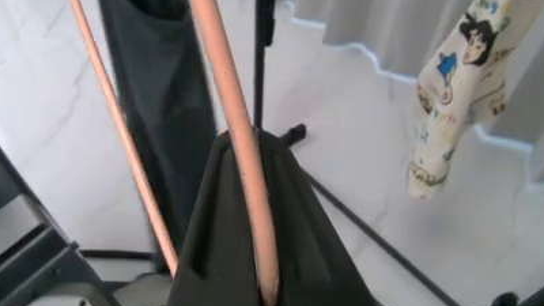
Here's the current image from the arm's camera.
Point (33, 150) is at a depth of 1.29 m.
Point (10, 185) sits 0.47 m from the camera.
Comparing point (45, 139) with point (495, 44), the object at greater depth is point (45, 139).
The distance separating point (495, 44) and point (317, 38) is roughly 1.25 m.
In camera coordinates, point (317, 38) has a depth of 1.69 m.
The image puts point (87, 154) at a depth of 1.29 m.
